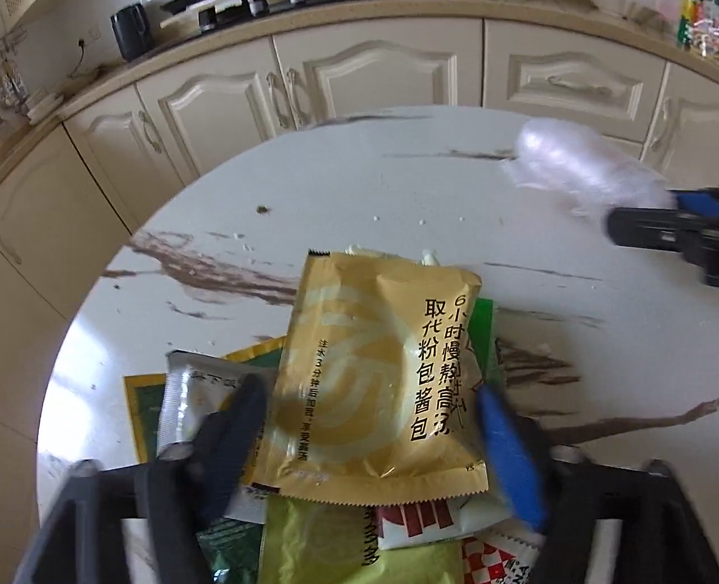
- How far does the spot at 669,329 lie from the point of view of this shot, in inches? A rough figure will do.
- about 6 inches
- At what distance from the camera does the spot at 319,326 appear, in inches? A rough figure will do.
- about 5 inches
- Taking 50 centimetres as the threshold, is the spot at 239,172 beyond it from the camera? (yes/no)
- no
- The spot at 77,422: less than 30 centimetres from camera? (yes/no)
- yes
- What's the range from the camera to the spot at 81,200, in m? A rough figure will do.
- about 0.94 metres
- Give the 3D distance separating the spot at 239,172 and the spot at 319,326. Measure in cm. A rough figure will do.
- about 24 centimetres
